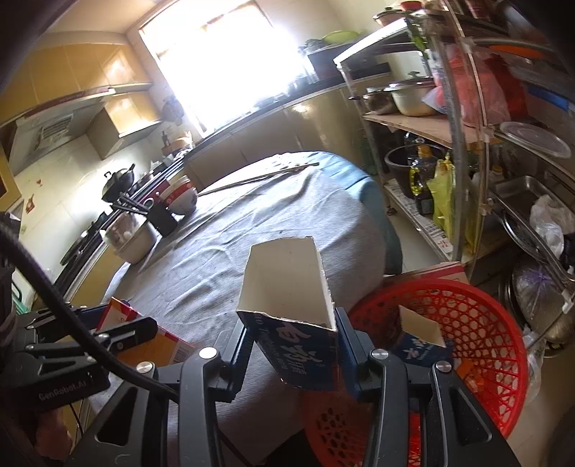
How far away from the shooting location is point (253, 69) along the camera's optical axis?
60.05 inches

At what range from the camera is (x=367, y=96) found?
683 millimetres

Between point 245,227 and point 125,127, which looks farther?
point 125,127

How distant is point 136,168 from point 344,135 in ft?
6.09

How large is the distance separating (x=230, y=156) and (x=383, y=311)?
1.62 metres

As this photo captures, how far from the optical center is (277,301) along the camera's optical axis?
3.87 inches

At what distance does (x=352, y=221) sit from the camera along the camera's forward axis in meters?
0.26

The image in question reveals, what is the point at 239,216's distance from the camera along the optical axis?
45.1 cm

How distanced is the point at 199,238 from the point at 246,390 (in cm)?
38.0

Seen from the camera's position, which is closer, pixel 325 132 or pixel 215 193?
pixel 215 193

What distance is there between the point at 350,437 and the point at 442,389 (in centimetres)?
21.7

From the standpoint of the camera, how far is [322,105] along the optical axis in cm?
127.8

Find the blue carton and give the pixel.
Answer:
(291, 316)

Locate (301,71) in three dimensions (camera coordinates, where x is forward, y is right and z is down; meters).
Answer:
(1.508, 0.095, -1.657)

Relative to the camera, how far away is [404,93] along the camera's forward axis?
49.7 cm

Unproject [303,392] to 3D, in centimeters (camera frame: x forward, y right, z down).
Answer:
(18.5, 1.2, 13.5)

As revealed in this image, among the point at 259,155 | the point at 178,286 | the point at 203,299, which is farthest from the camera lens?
the point at 259,155

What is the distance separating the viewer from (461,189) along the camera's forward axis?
15.33 inches
